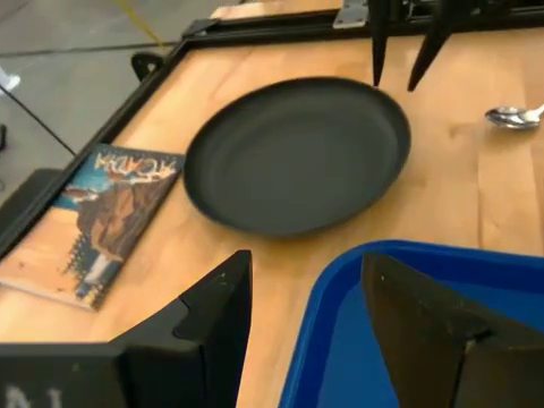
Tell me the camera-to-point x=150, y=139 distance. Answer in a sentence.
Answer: Along the camera's viewing axis, point x=150, y=139 is 54 cm out.
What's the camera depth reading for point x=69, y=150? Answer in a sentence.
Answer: The depth of point x=69, y=150 is 222 cm.
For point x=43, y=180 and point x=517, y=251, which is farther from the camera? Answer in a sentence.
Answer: In terms of distance to the camera, between point x=43, y=180 and point x=517, y=251 the larger belongs to point x=43, y=180.
